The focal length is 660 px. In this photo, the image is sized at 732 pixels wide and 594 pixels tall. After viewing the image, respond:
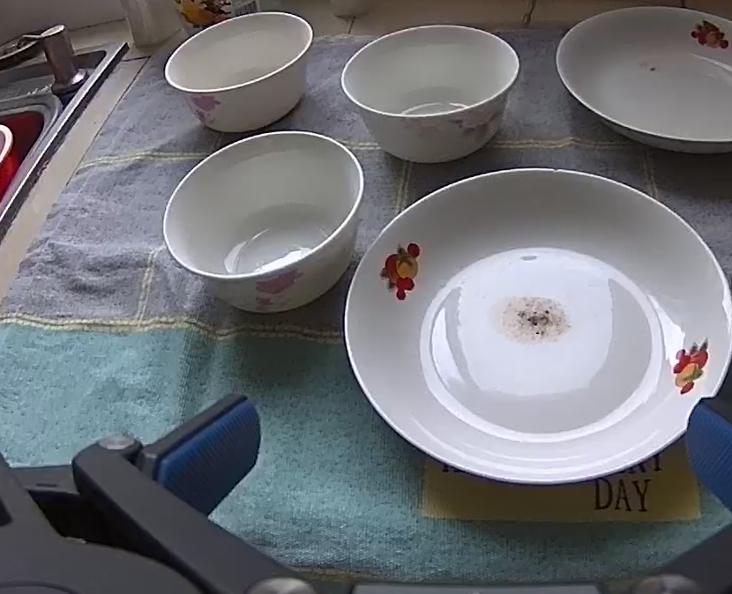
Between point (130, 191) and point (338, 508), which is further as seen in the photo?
point (130, 191)

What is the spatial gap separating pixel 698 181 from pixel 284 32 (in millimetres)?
319

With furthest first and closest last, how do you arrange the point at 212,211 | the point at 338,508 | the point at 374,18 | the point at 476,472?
the point at 374,18 → the point at 212,211 → the point at 338,508 → the point at 476,472

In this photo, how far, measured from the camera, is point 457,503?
269 mm

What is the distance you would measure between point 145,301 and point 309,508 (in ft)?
0.537

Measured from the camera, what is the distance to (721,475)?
0.354ft

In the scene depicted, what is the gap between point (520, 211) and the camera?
34.5 centimetres

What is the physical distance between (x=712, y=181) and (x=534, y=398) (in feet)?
0.636

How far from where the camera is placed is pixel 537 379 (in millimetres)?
293

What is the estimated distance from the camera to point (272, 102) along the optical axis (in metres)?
0.439

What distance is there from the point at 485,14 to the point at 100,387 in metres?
0.438

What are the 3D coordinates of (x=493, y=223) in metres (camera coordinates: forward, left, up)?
(0.346, -0.068, 0.039)

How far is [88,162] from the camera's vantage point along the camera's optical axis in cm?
48.2

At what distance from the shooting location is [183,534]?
0.253 feet

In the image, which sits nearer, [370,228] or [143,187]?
[370,228]

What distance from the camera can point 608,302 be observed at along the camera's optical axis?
31.2cm

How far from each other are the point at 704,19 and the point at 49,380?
52.7 centimetres

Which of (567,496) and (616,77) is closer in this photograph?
(567,496)

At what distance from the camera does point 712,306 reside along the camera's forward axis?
0.272 meters

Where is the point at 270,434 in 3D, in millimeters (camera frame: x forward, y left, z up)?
(307, 46, -65)

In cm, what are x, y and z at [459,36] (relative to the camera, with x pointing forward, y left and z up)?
(41.7, -6.0, 17.6)

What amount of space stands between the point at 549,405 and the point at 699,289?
0.092 meters

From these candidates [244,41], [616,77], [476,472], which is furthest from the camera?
[244,41]
